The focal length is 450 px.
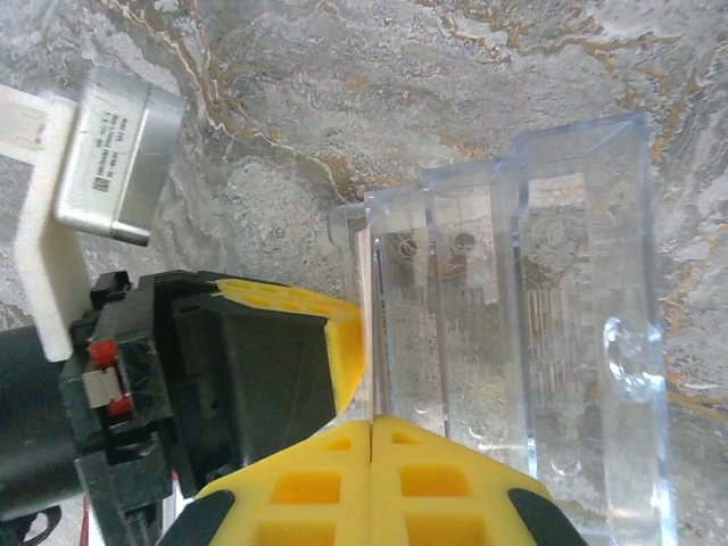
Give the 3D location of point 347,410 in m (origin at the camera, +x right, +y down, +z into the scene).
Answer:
(-0.009, 0.065, 0.213)

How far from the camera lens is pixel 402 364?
0.655ft

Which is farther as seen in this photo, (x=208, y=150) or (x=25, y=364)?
(x=208, y=150)

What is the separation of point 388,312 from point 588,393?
87 millimetres

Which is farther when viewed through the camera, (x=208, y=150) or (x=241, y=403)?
(x=208, y=150)

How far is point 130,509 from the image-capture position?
0.109 m

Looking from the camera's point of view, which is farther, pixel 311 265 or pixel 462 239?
pixel 311 265

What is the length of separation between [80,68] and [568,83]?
0.875 ft

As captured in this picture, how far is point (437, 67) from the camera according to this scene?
190mm

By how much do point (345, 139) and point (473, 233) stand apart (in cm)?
7.4

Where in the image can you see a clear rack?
(568, 286)

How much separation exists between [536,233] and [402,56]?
0.097 metres

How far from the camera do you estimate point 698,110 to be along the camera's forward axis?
0.521 ft

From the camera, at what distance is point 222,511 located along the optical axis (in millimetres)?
59

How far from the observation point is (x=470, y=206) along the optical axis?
0.610 feet

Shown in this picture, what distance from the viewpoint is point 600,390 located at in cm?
17.4

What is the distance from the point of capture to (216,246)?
23.4 cm

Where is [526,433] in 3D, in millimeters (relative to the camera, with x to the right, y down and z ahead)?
(67, 67, 183)
